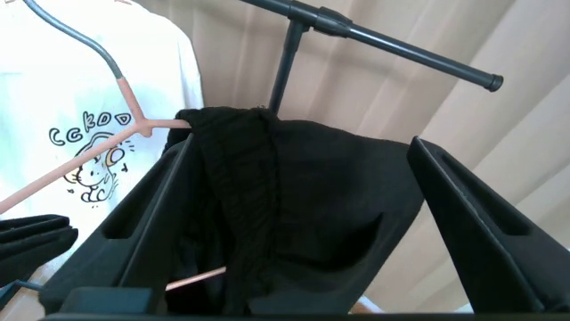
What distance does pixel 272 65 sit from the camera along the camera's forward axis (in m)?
0.728

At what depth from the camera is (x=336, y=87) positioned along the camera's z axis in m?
0.761

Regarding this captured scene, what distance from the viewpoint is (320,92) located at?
77.5 centimetres

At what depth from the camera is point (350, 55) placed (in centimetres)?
70.0

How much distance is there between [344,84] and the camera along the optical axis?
75.4 centimetres

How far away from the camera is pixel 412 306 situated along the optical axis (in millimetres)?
1432

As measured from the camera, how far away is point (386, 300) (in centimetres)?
148.4

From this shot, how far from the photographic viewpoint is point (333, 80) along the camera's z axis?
74.8 cm
